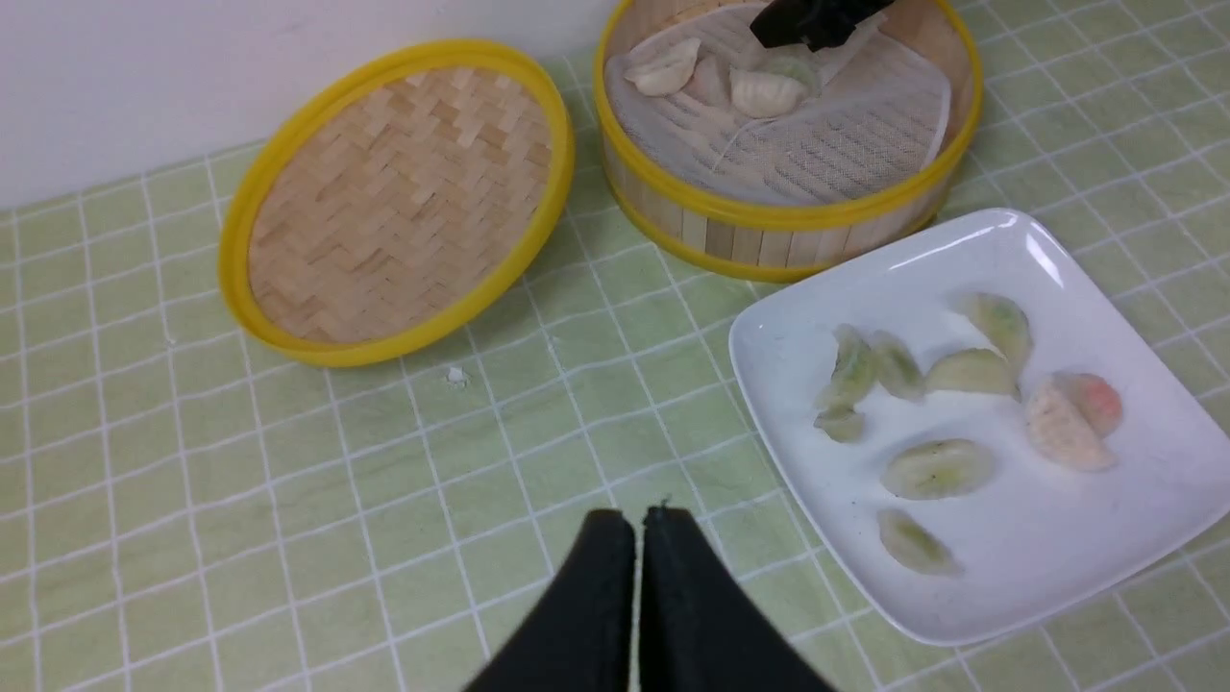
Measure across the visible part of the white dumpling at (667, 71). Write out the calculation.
Physical size: about 5.1 cm
Opposite edges: (636, 88), (697, 57)
Size in the image = sqrt((697 - 636)^2 + (88 - 57)^2) = 68 px
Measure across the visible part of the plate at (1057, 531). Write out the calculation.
Physical size: about 23.8 cm
Opposite edges: (890, 245), (1082, 598)
Size in the image = sqrt((1082 - 890)^2 + (598 - 245)^2) = 402 px
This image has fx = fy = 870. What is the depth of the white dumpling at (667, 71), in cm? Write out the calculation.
Depth = focal length * physical size / size in the image = 870 * 5.1 / 68 = 65.2 cm
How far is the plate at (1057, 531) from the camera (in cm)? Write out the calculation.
Depth = focal length * physical size / size in the image = 870 * 23.8 / 402 = 51.5 cm
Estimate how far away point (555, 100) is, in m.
0.570
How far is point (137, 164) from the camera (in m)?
0.663
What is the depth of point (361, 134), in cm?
64.7
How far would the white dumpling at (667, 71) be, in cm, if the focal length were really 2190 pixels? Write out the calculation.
Depth = focal length * physical size / size in the image = 2190 * 5.1 / 68 = 164.2 cm
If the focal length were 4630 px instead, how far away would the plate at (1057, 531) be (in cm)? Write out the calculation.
Depth = focal length * physical size / size in the image = 4630 * 23.8 / 402 = 274.1 cm
